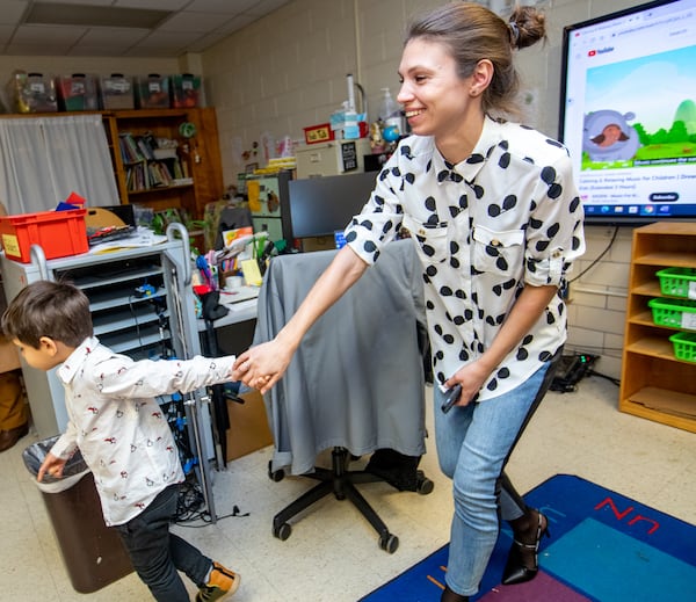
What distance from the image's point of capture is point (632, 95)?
2488 mm

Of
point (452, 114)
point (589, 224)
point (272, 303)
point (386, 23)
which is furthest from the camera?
point (386, 23)

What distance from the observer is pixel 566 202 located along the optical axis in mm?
1150

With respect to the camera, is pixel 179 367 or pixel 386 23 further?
pixel 386 23

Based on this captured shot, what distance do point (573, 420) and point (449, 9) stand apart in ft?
6.69

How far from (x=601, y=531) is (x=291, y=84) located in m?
4.12

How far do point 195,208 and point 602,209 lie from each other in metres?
4.46

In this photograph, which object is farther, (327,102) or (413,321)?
(327,102)

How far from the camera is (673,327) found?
235 cm

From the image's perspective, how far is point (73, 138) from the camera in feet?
16.4

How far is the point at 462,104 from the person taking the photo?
3.72 ft

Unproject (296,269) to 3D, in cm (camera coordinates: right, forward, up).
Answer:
(-16, 163, 10)

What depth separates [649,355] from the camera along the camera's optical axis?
2.58m

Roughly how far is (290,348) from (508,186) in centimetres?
62

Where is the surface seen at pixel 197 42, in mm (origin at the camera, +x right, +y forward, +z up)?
(-1522, 5355, 2622)

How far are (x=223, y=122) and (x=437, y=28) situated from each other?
498 centimetres

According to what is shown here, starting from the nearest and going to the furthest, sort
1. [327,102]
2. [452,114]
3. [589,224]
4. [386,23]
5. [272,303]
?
[452,114], [272,303], [589,224], [386,23], [327,102]

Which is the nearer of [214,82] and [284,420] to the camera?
[284,420]

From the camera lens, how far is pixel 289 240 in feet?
9.56

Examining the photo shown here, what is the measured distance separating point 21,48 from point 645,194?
5.36 metres

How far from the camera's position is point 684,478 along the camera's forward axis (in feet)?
6.63

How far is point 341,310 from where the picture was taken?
167 centimetres

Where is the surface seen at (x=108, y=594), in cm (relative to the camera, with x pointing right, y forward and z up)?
(-76, 167, -93)
